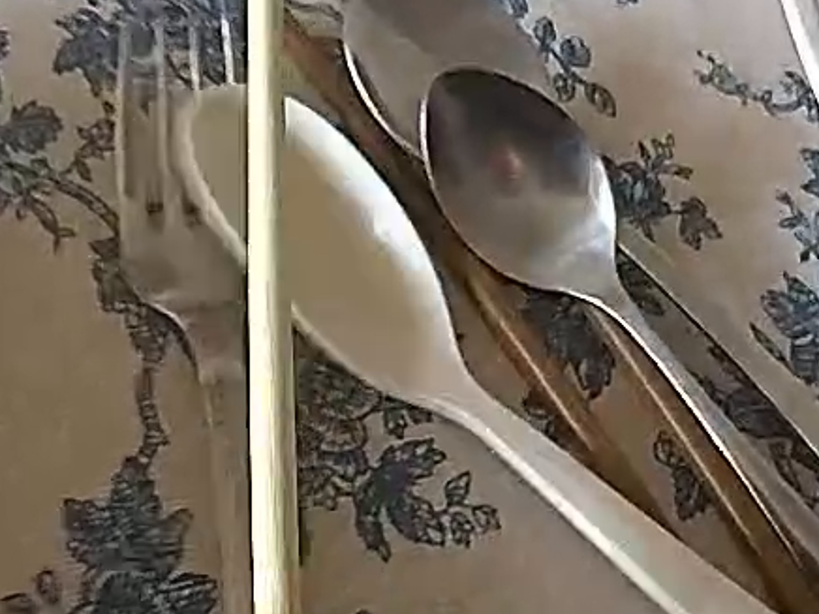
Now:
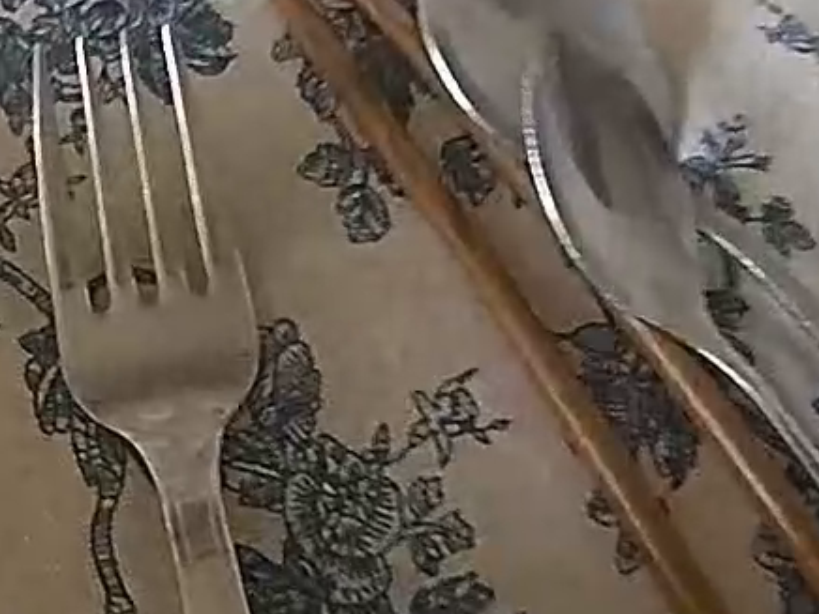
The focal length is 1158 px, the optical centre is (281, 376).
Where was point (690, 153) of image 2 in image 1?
[625, 159]
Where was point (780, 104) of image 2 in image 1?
[705, 131]
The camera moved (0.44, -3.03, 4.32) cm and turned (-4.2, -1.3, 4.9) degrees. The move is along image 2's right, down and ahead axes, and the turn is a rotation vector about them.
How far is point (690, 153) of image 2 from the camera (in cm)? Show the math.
In image 1: (625, 159)
Lens distortion: too large to triangulate
Estimated depth ≈ 17.6 cm
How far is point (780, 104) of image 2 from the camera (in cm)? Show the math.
In image 1: (705, 131)
Lens distortion: too large to triangulate
Estimated depth ≈ 18.2 cm
